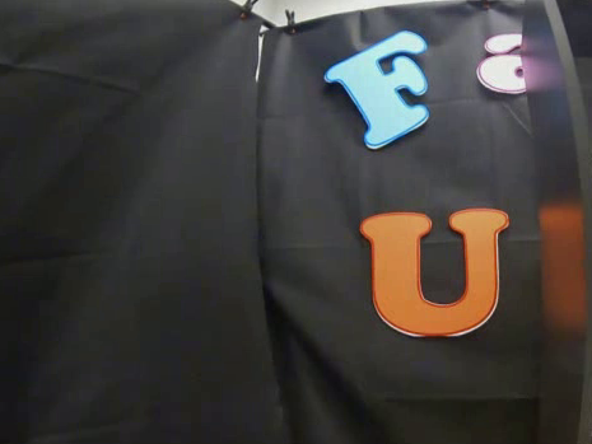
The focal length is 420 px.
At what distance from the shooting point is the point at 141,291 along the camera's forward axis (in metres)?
0.709

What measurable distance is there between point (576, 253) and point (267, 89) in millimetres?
897

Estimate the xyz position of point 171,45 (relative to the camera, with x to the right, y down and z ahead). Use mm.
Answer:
(-303, -444, 797)

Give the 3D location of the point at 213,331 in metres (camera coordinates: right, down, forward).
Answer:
(-0.178, 0.241, 0.795)

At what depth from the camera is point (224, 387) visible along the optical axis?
2.545ft

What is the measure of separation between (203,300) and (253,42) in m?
0.733

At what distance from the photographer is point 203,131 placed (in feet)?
2.811

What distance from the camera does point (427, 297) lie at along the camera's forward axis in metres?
0.777

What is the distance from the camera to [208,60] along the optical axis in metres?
0.877

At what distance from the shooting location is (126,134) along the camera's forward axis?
0.724 meters

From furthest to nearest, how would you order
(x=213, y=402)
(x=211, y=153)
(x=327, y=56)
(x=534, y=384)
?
1. (x=327, y=56)
2. (x=211, y=153)
3. (x=213, y=402)
4. (x=534, y=384)

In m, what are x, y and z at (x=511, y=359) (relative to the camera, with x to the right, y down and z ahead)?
(0.414, 0.303, 0.670)

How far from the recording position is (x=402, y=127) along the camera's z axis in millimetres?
879

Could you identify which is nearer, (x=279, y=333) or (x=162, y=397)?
(x=162, y=397)

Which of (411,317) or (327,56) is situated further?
(327,56)

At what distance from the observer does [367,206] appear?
879 millimetres

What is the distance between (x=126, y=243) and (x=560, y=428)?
748 millimetres

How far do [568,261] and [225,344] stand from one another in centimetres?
67.6

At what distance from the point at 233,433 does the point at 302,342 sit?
11.17 inches

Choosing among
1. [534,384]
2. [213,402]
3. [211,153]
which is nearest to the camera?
[534,384]

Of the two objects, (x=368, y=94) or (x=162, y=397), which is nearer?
(x=162, y=397)

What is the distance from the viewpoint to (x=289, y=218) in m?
0.928

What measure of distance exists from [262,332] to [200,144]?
48.1 cm
